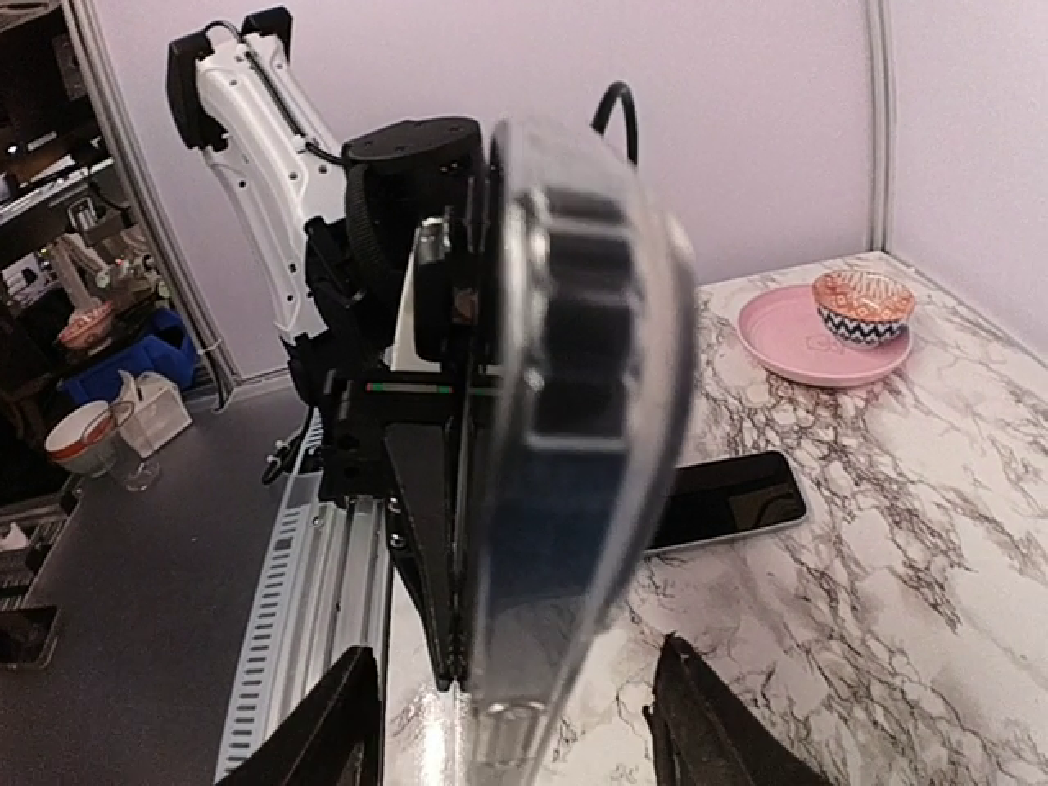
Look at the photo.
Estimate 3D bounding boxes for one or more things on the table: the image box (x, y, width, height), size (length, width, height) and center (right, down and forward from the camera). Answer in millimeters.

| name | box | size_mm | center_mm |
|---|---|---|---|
| black smartphone | [647, 452, 160, 101] | [123, 61, 19] | [153, 85, 412] |

